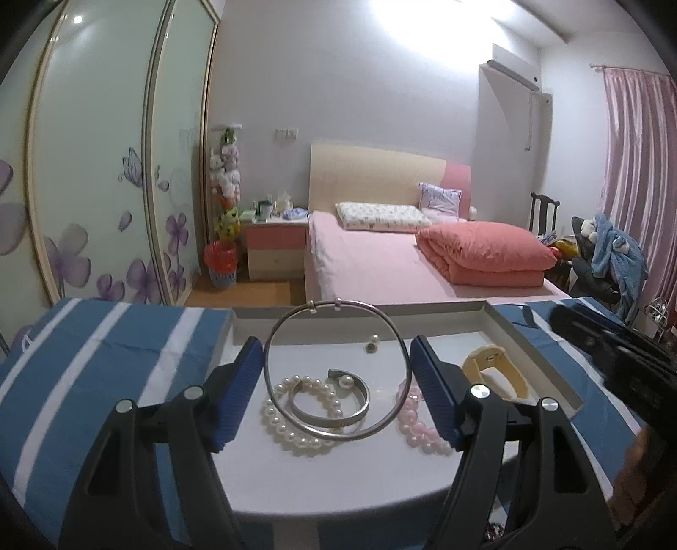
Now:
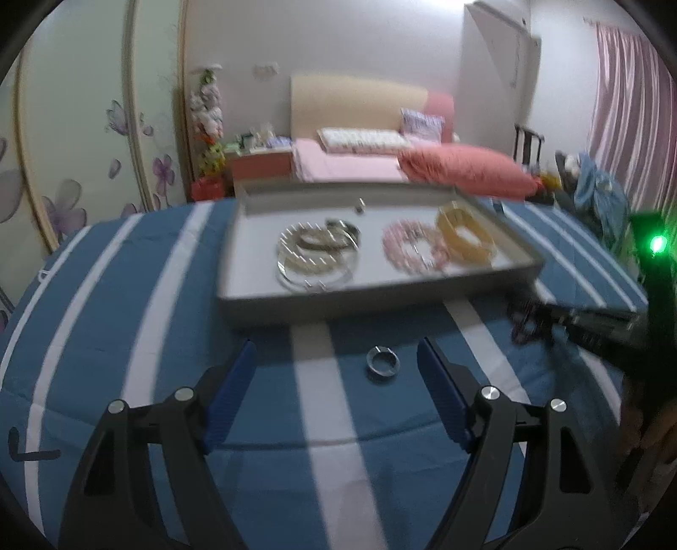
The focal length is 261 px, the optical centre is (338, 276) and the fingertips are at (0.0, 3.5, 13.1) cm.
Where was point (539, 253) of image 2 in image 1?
[577, 396]
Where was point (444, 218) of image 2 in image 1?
[472, 363]
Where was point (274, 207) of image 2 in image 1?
[270, 337]
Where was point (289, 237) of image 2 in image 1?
[281, 396]
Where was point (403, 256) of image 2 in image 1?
[419, 430]
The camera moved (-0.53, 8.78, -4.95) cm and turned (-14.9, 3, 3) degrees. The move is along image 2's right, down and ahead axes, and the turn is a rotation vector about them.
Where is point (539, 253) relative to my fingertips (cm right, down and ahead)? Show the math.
Match in image 1: (577, 396)
Lens distortion: too large to triangulate
Estimated depth ≈ 23.6 cm
Right of the camera ≈ 23.5 cm
Down from the camera ≈ -2.6 cm
Offset = (right, down, depth) - fingertips = (23.5, -2.6, 23.6) - (0.0, 3.5, 13.1) = (23.5, -6.1, 10.5) cm
Would closing now pinch that exact spot? no
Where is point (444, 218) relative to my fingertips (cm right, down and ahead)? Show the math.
Match in image 1: (472, 363)
Lens distortion: too large to triangulate
Estimated depth ≈ 28.1 cm
Right of the camera ≈ 12.4 cm
Down from the camera ≈ -6.7 cm
Offset = (right, down, depth) - fingertips = (12.4, -6.7, 28.1) - (0.0, 3.5, 13.1) = (12.4, -10.2, 15.0) cm
Would closing now pinch that exact spot? no
